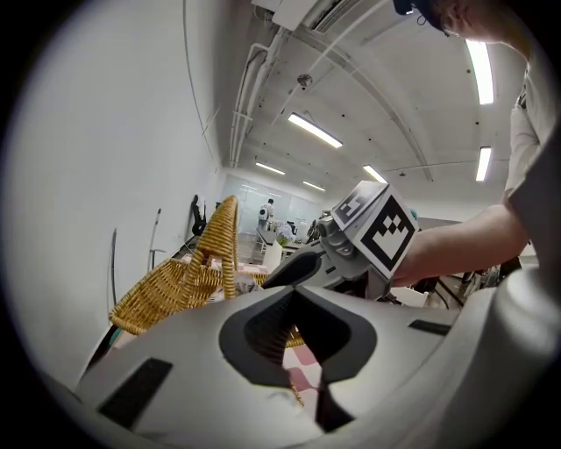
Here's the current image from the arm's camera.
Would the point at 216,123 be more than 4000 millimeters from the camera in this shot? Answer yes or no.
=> No.
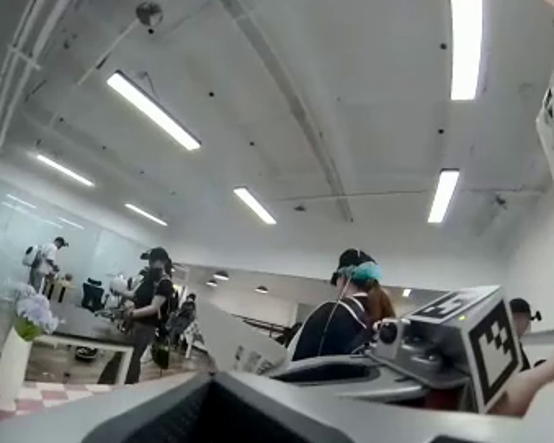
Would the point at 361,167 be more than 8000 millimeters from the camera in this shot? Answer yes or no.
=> No.
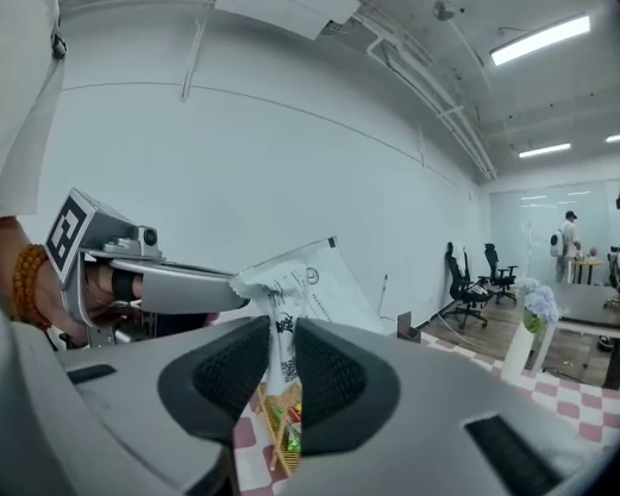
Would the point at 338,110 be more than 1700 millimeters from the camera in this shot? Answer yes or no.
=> No.
